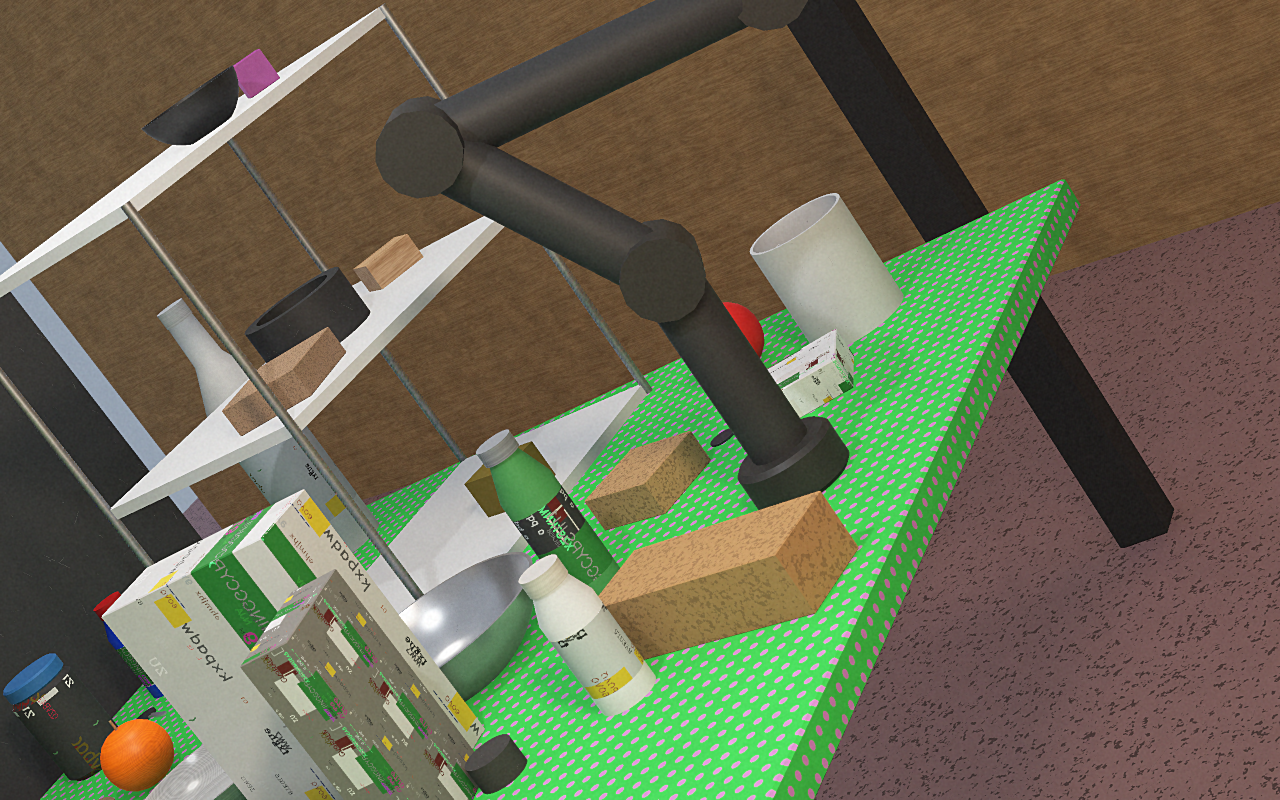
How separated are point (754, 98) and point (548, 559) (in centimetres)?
333.5

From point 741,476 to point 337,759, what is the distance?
367 millimetres

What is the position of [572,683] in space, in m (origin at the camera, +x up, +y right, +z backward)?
(-0.197, -0.047, -1.500)

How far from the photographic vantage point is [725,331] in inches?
59.48

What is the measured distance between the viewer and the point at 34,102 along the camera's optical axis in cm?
611.6

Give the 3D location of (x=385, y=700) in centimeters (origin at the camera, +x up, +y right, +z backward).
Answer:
(-19.4, -16.4, -139.3)

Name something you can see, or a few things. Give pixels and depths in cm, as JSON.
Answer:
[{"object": "box", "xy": [648, 481], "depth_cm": 168.8}, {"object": "cylinder", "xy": [496, 764], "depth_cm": 140.9}]

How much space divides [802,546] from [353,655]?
29.6 centimetres

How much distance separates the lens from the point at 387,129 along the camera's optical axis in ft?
4.752

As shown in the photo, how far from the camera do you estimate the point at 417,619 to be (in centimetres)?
170.7

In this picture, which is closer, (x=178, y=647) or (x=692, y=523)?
(x=178, y=647)

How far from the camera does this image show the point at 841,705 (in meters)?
1.267

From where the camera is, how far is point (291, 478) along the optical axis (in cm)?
214.1

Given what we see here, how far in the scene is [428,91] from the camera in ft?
17.017

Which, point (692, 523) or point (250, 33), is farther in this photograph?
point (250, 33)

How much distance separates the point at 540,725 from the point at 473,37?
3.695m

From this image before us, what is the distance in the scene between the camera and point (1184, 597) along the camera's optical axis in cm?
300.5

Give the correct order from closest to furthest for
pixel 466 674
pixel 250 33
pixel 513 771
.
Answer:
pixel 513 771 < pixel 466 674 < pixel 250 33
